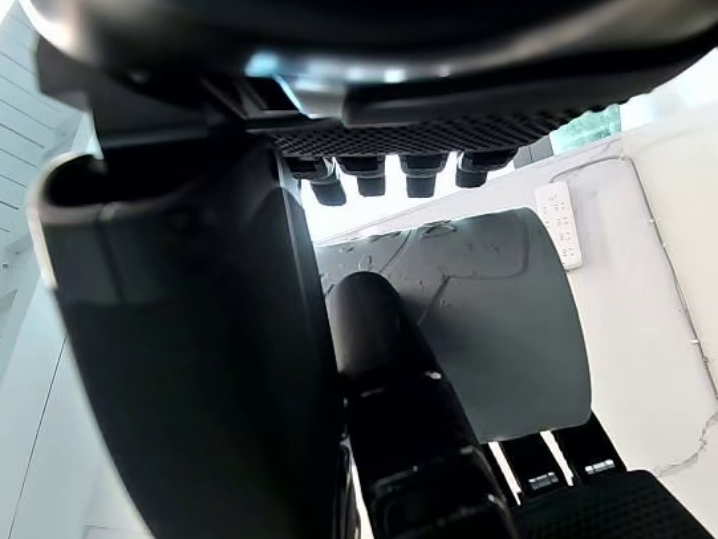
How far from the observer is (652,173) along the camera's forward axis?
0.646 m

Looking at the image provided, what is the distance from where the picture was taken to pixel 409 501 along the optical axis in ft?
0.200

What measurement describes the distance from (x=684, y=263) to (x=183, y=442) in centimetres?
77.6

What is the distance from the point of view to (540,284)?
0.351ft

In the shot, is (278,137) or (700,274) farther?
(700,274)

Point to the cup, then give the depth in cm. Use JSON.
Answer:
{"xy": [497, 316], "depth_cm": 10.7}

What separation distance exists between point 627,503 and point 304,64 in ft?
0.525

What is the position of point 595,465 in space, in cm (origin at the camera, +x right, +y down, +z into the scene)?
(8.7, 7.2, 14.1)

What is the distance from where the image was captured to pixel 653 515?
0.121 m

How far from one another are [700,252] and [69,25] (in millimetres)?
681

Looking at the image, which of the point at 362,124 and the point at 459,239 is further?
the point at 459,239

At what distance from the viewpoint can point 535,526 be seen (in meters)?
0.129

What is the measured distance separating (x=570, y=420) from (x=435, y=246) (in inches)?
2.78

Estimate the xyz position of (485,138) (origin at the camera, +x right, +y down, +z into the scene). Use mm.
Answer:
(26, -27, 81)

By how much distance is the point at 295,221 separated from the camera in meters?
0.063

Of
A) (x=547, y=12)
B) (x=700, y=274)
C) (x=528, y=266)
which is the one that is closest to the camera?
(x=547, y=12)

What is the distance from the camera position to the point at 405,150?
0.090 meters

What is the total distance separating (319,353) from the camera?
6.9 centimetres
